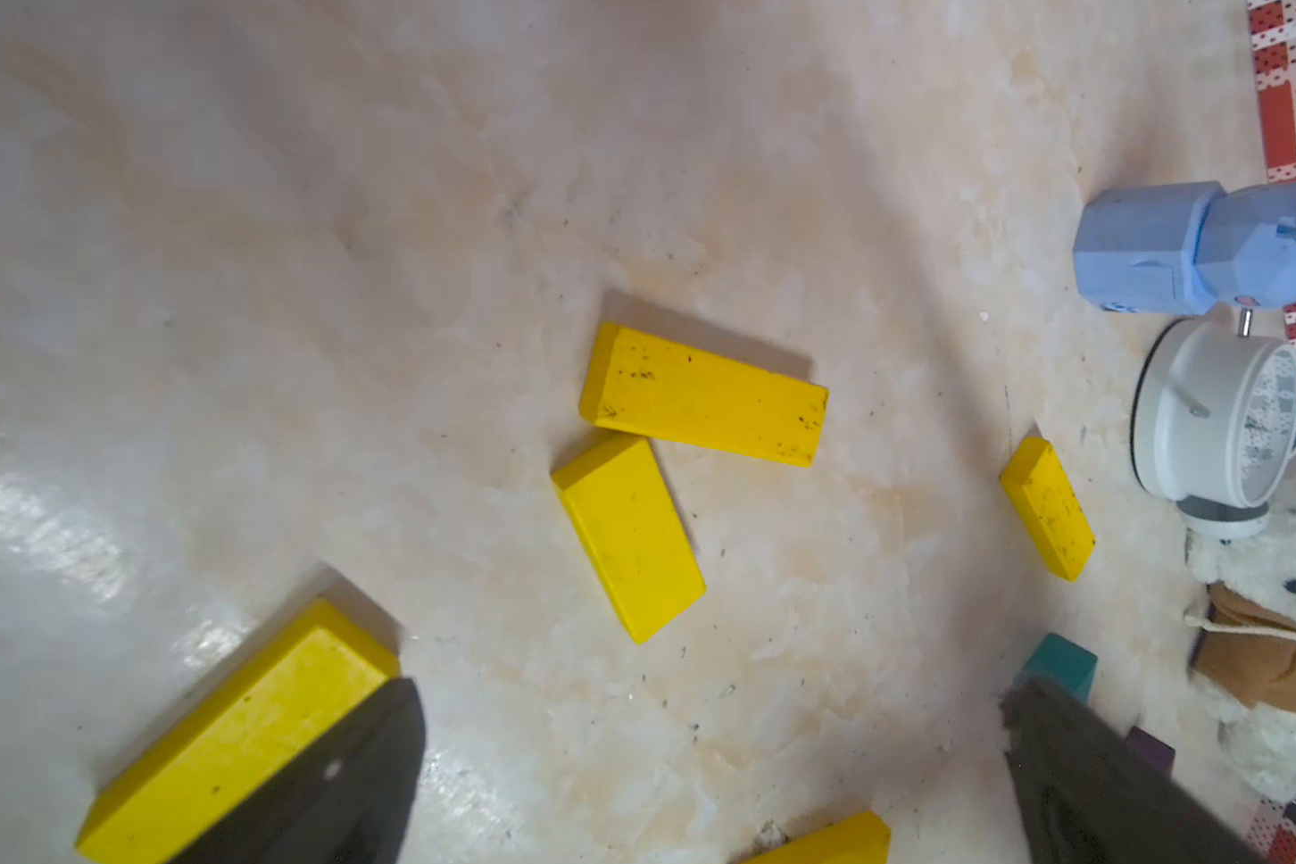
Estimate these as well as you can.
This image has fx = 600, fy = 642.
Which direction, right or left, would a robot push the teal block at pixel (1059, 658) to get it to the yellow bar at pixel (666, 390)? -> left
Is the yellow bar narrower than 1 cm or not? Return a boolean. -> false
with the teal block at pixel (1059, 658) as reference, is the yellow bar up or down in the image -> up
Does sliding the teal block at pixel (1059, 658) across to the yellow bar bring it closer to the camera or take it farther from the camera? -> closer
